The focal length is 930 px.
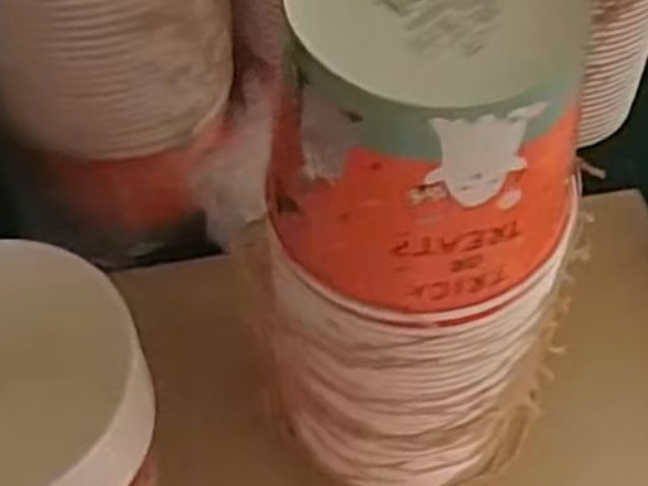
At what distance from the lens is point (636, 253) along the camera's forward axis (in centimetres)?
76.0

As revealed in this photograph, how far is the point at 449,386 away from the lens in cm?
51.1

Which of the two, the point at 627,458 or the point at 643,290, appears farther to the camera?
the point at 643,290

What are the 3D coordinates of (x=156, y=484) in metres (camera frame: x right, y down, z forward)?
(-0.107, 0.156, 0.613)

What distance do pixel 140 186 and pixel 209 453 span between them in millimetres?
203

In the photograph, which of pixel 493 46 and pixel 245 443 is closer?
pixel 493 46

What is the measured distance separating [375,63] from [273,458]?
13.53 inches

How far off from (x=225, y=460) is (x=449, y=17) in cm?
35.6

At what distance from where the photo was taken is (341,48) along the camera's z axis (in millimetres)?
374

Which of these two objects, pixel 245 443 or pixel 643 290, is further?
pixel 643 290

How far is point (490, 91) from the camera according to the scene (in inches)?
14.35

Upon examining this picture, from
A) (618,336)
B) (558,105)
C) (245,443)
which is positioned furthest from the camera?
(618,336)

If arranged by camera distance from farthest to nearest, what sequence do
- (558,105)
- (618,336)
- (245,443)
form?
(618,336), (245,443), (558,105)

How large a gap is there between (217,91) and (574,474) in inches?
14.54

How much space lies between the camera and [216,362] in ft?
2.104

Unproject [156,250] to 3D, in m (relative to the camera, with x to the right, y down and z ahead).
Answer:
(-0.126, 0.006, 0.728)

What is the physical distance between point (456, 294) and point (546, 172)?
0.074 m

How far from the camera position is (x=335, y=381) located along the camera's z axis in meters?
0.526

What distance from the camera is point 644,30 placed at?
75.6cm

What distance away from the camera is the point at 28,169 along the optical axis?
2.194ft

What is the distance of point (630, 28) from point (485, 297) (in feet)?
1.250

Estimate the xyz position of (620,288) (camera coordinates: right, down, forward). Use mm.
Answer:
(239, 37, 732)

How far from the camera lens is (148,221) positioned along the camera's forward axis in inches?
28.21
